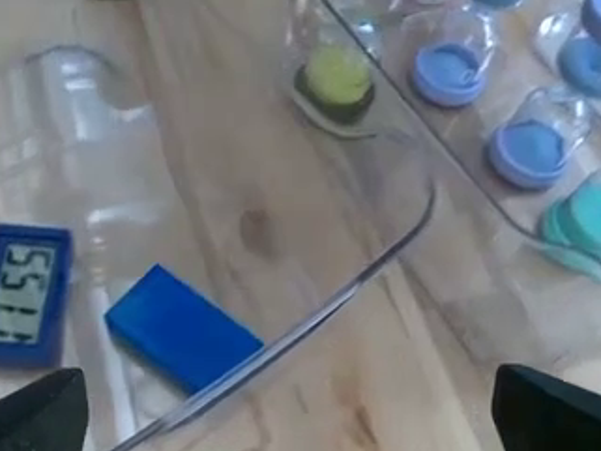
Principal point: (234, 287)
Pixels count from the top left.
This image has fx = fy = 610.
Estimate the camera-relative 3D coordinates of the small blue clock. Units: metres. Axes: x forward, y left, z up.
(0.250, 0.095, -0.018)
